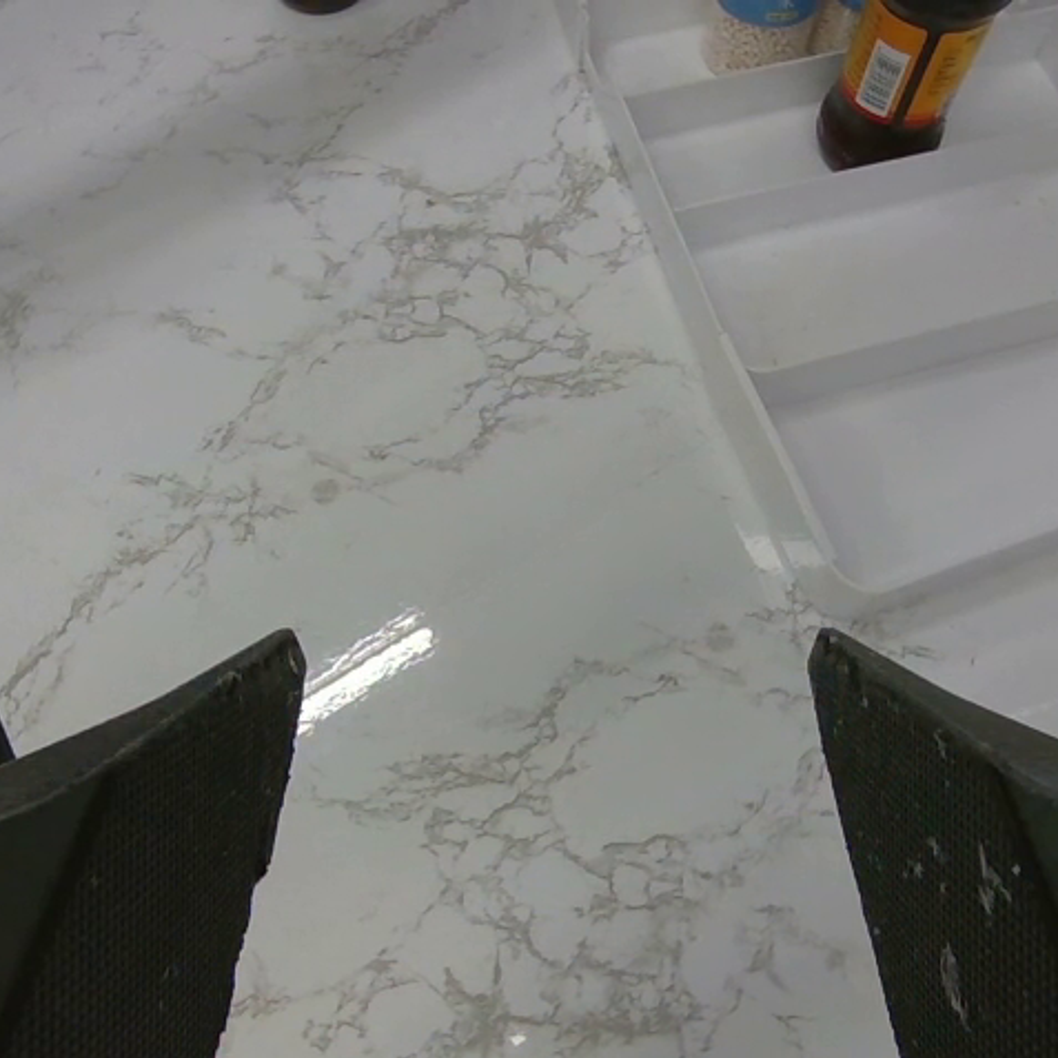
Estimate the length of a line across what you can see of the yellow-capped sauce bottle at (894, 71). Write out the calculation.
Actual size ~ 5.5 cm
Opposite edges: (849, 49), (951, 99)
Apparent size = sqrt((951 - 849)**2 + (99 - 49)**2) = 114 px
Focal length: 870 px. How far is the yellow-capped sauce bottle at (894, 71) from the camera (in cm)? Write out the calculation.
Depth = focal length * actual size / apparent size = 870 * 5.5 / 114 = 42.0 cm
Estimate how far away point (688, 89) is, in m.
0.47
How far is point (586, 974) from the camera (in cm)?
33.3
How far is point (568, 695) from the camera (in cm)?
37.4
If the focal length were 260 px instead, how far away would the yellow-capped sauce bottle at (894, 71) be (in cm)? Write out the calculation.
Depth = focal length * actual size / apparent size = 260 * 5.5 / 114 = 12.5 cm
